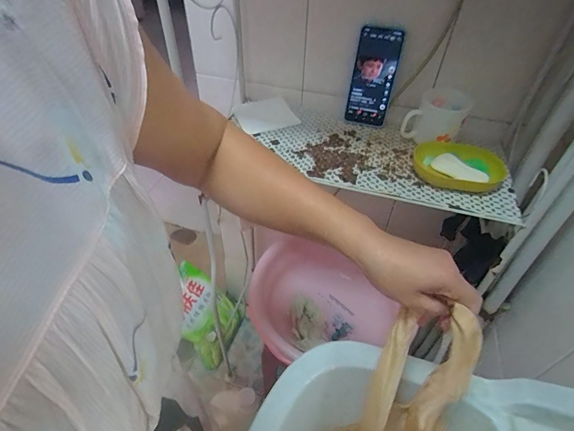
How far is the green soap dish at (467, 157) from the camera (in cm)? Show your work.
Edges: (412, 160), (507, 174)
Real span across the view ≈ 15.9 cm
Apparent span = √((507 - 412)² + (174 - 160)²) = 96 px
Focal length ≈ 340 px
Distance = focal length × real span / apparent span = 340 × 15.9 / 96 = 56.3 cm
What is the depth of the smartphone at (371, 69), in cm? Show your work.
Edges: (385, 27), (364, 124)
Real span across the view ≈ 18.6 cm
Apparent span = √((385 - 364)² + (124 - 27)²) = 99 px
Distance = focal length × real span / apparent span = 340 × 18.6 / 99 = 63.9 cm
